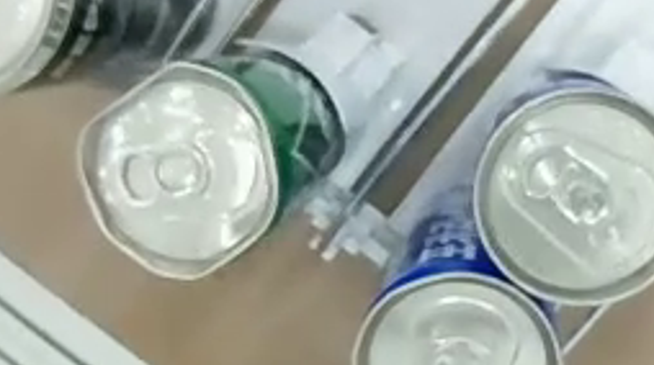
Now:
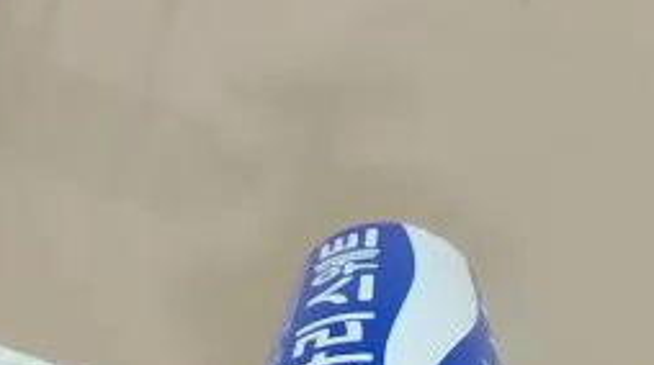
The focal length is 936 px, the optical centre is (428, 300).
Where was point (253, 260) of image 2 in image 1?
out of view
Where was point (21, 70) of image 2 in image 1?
[630, 303]
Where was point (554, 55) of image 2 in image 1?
out of view
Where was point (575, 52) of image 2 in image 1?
out of view
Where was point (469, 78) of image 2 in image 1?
out of view
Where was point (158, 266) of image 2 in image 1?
out of view
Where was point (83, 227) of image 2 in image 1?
out of view
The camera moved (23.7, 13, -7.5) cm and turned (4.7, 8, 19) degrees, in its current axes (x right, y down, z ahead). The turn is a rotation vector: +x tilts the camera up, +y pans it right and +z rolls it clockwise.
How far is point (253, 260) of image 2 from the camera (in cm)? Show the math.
Match in image 1: out of view, so can't triangulate
Depth ≈ 47.3 cm
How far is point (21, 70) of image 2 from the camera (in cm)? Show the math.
Match in image 1: (630, 303)
Lens distortion: too large to triangulate
Depth ≈ 43.7 cm
